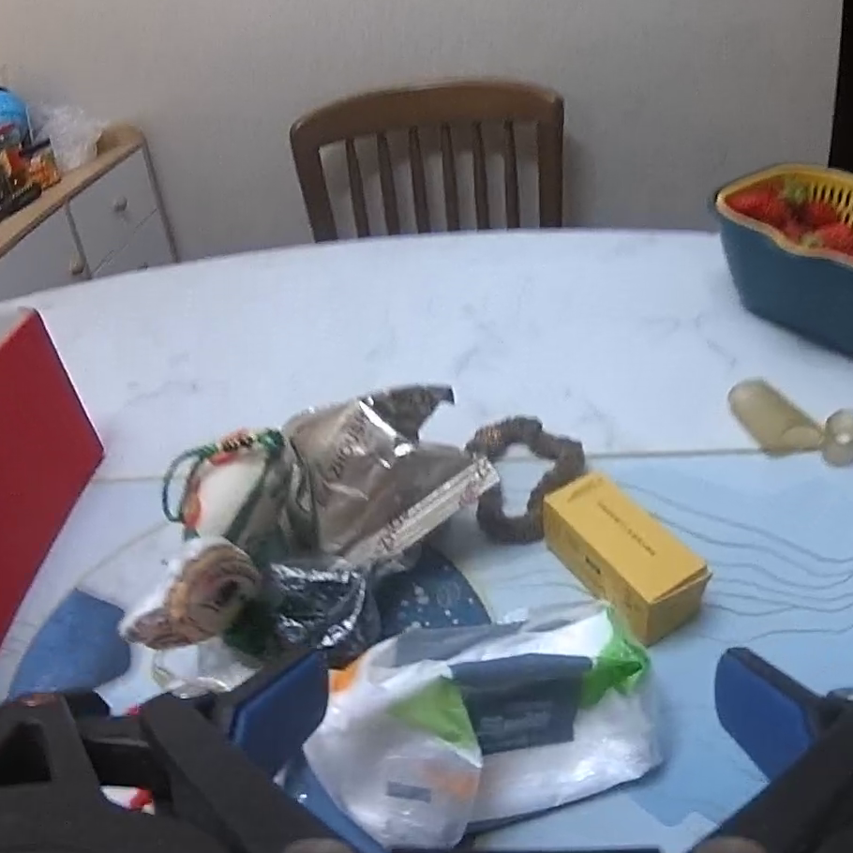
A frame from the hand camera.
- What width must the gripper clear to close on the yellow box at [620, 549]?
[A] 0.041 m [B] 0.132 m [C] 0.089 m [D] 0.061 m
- A
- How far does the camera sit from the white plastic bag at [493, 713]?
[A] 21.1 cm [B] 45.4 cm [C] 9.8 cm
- A
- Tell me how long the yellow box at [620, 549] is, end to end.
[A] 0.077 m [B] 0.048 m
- A
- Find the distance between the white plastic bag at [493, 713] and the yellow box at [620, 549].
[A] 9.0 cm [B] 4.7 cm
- A
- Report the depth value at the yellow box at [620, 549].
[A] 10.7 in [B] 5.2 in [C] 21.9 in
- A
